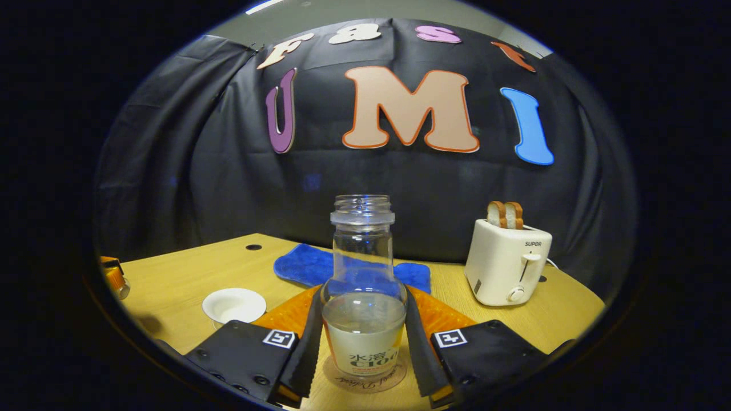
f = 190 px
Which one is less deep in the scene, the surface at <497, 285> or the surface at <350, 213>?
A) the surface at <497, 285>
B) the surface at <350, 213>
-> B
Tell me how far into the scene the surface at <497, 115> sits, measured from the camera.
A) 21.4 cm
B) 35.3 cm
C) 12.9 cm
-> B
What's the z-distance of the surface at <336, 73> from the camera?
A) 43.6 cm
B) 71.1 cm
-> A
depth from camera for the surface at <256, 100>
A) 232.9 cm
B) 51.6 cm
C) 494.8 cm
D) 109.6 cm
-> B
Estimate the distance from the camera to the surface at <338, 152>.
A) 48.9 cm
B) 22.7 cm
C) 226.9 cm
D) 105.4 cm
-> A
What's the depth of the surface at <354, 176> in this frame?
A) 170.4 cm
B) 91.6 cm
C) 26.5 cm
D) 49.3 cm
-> D
